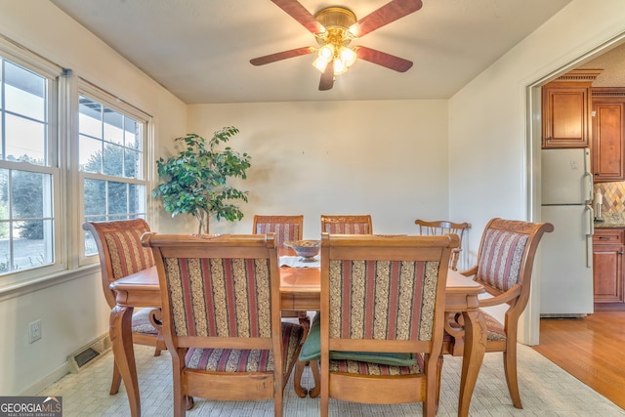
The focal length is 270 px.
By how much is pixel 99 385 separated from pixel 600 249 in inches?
175

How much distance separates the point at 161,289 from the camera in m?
1.04

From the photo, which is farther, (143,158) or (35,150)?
(143,158)

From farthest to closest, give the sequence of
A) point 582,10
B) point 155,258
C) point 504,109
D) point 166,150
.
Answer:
1. point 166,150
2. point 504,109
3. point 582,10
4. point 155,258

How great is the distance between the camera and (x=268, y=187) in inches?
139

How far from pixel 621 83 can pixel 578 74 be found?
901 mm

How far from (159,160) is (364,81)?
2.36 meters

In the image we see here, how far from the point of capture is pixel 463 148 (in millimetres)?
3072

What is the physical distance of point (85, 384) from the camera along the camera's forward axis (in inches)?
66.0

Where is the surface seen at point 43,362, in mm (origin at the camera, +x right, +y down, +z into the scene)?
(-1650, 946, 1649)

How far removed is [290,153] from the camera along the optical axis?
11.5 feet

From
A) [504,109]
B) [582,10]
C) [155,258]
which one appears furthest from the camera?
[504,109]

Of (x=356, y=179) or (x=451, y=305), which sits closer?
(x=451, y=305)

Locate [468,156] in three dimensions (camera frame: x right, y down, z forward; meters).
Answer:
(1.72, -0.57, 2.98)

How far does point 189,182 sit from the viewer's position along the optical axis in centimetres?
283

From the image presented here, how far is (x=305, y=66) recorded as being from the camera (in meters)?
2.55

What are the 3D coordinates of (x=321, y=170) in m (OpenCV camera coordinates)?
(0.12, -0.49, 3.48)

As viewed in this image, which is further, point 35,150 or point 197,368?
point 35,150

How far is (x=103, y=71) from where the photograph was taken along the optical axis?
216 cm

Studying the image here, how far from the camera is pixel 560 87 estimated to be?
2.42 metres

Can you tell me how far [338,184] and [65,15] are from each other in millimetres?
2787

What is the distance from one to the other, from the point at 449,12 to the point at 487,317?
1985 mm

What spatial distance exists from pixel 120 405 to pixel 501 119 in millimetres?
3479
